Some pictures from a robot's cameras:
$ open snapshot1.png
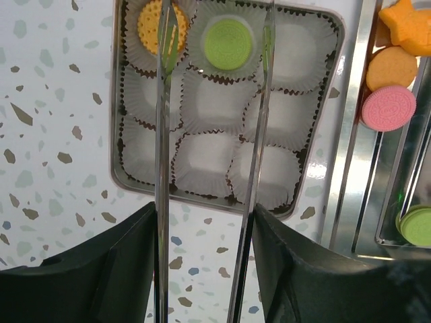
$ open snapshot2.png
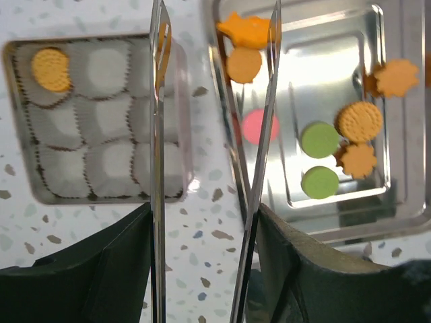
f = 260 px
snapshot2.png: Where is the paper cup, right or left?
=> Left.
